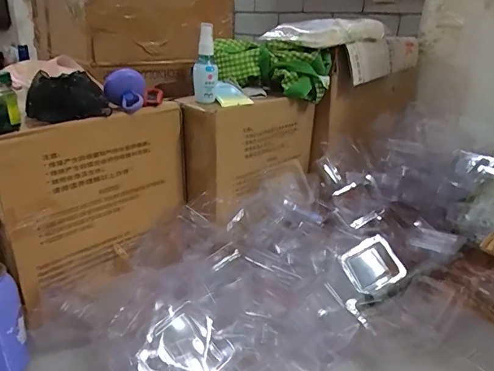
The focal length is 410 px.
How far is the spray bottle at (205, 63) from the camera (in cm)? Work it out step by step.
Edge pixels: (205, 22), (205, 103)
True span ≈ 12.9 cm
Span in the image = 103 − 22 = 81 px
Depth = focal length × true span / span in the image = 410 × 12.9 / 81 = 65.3 cm
